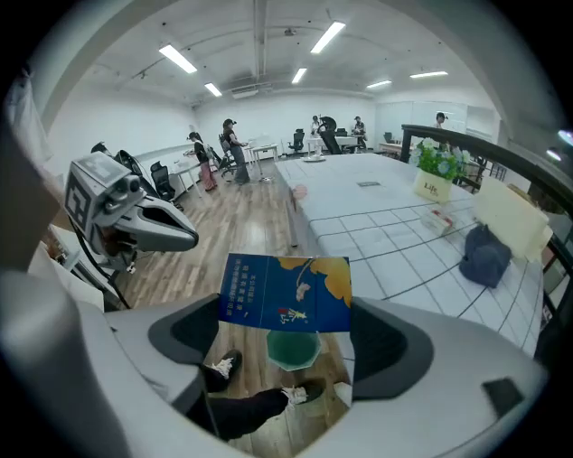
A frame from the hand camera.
Pick the farther one: the flat blue packet located at column 286, row 292 or point column 239, row 187.
point column 239, row 187

How far is the flat blue packet located at column 286, row 292 away from point column 184, row 164?
approximately 387.6 centimetres

How far are point column 239, row 187 and point column 372, row 291 from each other?
approximately 320.2 centimetres

